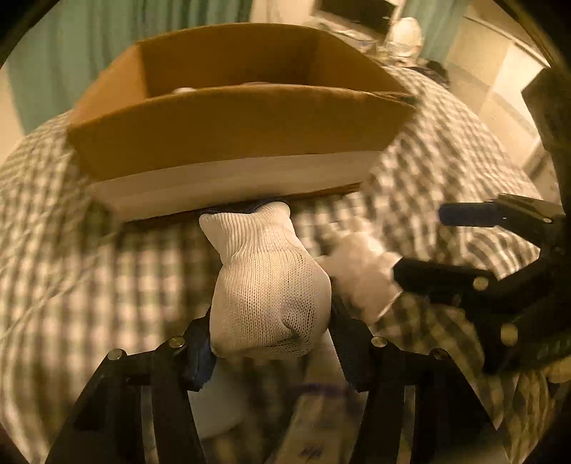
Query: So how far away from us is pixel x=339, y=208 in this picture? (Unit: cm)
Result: Roughly 19.1 cm
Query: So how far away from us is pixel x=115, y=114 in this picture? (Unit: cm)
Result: Roughly 6.2 cm
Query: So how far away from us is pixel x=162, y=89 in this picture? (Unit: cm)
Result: Roughly 18.4 cm
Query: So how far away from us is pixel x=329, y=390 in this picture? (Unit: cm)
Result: Roughly 10.4 cm
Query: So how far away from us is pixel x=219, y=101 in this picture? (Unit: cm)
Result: Roughly 7.8 cm
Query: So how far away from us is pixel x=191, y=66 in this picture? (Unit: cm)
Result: Roughly 17.3 cm
